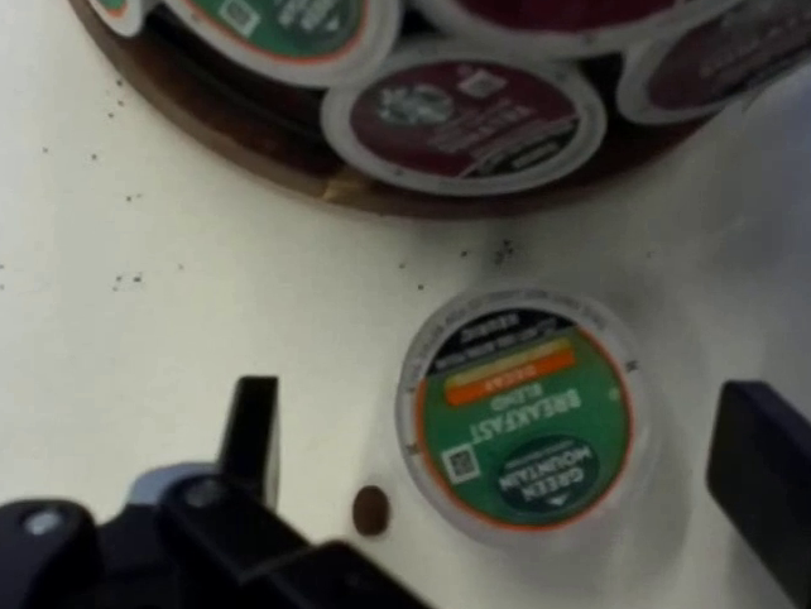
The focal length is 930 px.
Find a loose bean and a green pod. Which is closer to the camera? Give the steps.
Loose bean: pixel (369, 512), depth ~ 20.3 cm
Green pod: pixel (524, 422), depth ~ 16.8 cm
Compare the depths: 16.8 < 20.3
Answer: green pod
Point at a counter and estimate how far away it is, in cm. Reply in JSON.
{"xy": [78, 348], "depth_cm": 20.4}
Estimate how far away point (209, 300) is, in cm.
20.9
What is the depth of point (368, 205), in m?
0.21
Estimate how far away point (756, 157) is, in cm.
23.2
